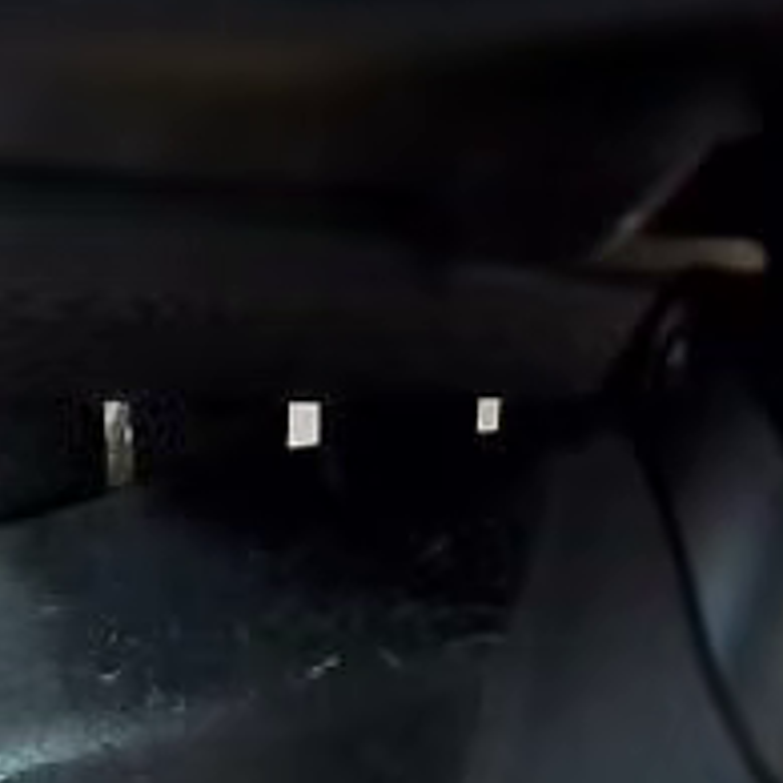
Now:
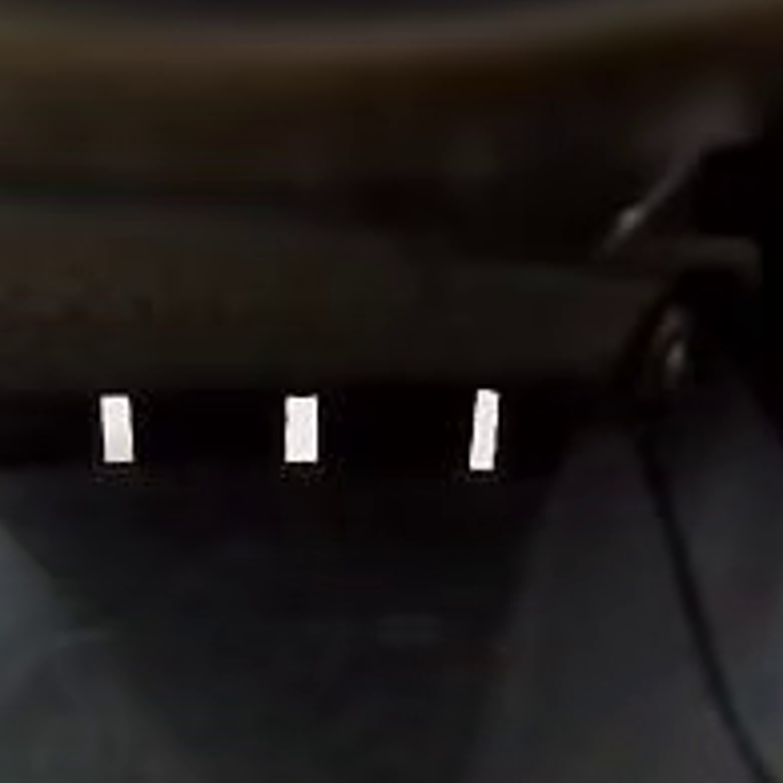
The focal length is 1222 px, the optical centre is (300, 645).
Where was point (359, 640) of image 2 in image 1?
moved
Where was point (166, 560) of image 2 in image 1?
moved
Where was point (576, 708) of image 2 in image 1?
on the gripper
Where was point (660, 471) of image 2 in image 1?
on the gripper
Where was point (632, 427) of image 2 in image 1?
on the gripper
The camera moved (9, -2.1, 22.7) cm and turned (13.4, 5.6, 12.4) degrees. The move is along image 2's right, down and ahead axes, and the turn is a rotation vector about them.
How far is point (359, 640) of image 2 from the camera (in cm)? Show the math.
In image 1: it moved, so can't triangulate
Depth by eye: about 8.3 cm
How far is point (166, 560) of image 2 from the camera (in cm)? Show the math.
In image 1: it moved, so can't triangulate
Depth by eye: about 8.8 cm
